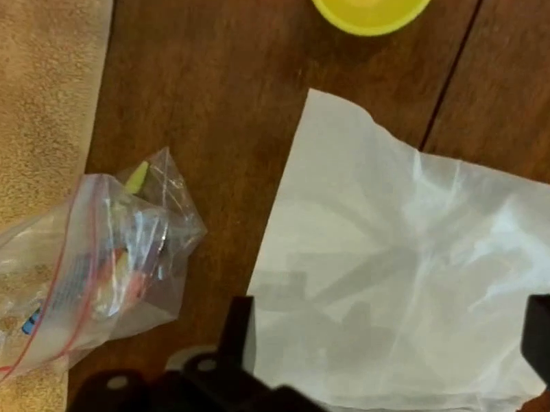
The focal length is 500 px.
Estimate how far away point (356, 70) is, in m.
0.264
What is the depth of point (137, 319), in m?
0.284
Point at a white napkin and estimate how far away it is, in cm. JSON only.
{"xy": [414, 243], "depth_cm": 29.2}
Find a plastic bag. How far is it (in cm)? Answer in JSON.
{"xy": [12, 320], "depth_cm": 28.5}
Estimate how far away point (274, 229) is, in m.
0.295
